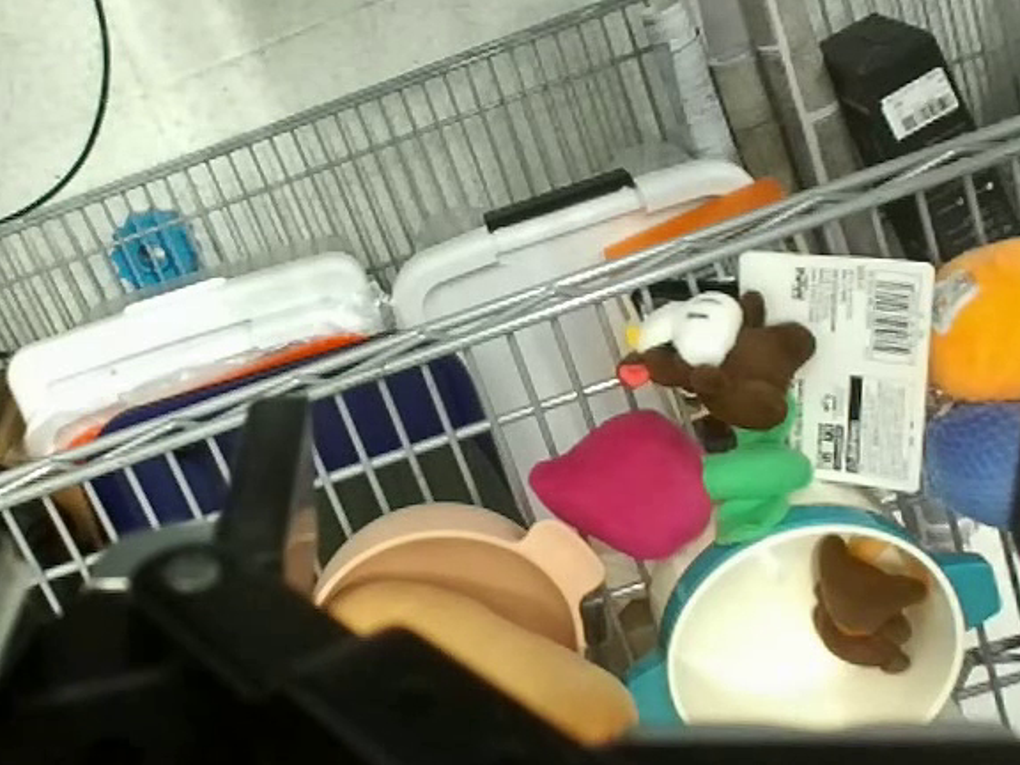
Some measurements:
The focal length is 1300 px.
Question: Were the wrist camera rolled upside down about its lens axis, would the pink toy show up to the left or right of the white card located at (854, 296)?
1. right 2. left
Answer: 1

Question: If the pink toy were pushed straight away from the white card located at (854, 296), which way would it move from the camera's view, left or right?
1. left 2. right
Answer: 1

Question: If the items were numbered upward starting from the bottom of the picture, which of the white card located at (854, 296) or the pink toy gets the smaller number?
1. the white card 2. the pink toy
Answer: 2

